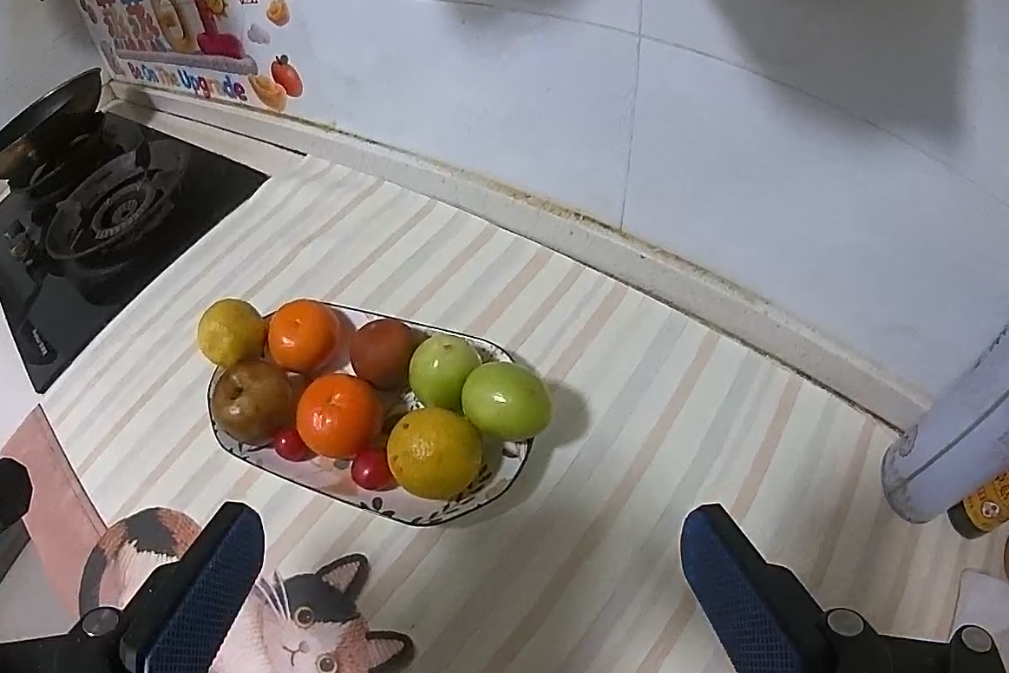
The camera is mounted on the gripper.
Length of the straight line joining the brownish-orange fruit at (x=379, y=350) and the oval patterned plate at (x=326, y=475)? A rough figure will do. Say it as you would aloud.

One hundred one millimetres.

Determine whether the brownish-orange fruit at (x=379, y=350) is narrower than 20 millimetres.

No.

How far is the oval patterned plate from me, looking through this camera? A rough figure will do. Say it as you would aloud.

Three hundred eighty-two millimetres.

